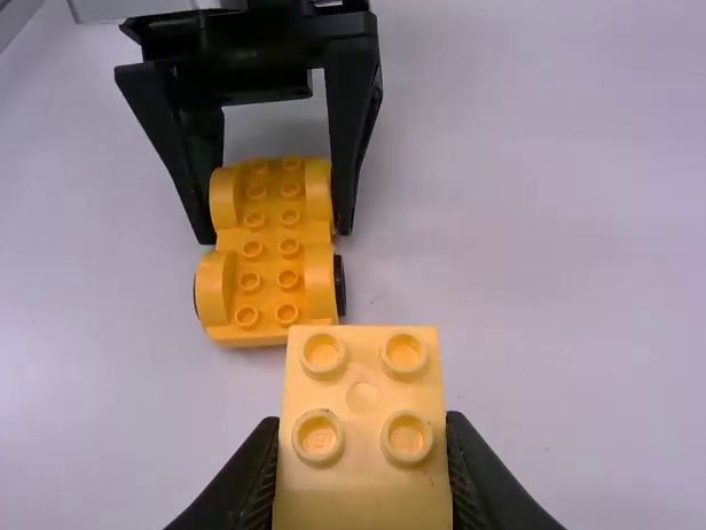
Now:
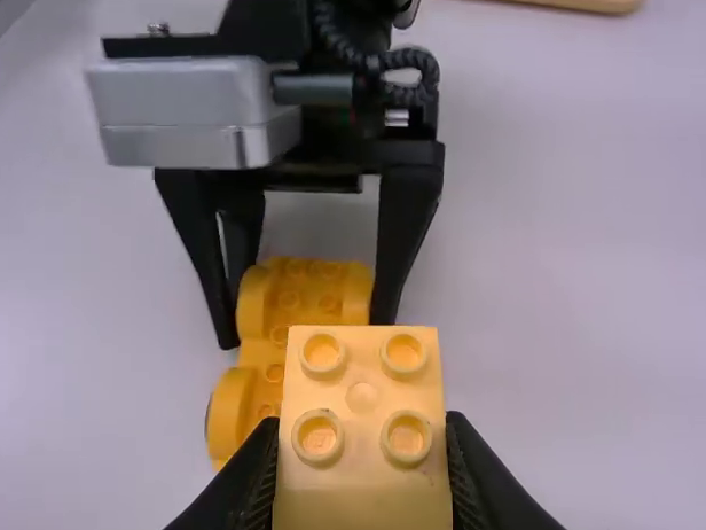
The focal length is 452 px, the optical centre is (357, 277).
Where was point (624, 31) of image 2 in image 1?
out of view
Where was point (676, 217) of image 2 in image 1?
[697, 116]
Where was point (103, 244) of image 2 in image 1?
[137, 181]
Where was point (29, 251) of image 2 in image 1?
[70, 192]
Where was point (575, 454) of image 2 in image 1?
[602, 334]
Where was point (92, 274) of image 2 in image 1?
[128, 207]
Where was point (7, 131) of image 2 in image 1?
[43, 94]
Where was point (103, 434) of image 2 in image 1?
[147, 339]
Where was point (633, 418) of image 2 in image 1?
[659, 299]
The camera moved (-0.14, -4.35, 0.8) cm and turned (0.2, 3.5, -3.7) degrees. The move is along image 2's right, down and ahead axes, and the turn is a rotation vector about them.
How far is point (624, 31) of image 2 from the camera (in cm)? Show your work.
Match in image 1: out of view, so can't triangulate
Depth by eye ~ 34.8 cm
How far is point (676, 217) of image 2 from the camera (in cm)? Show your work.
Match in image 1: (697, 116)
Lens distortion: small
With the camera's turn undone = (697, 116) rotated by (-0.2, -3.5, 3.7) degrees = (664, 145)
Parallax in y = 145 - 217 = -72 px
Pixels from centre = 145 - 277 = -132 px
Depth = (focal length * move down - pixels from centre * move ahead) / parallax = (452 * (-4.35) - (-132) * 0.8) / (-72) = (-1966.2 - (-105.6)) / (-72) = -1860.6 / (-72) = 25.8 cm
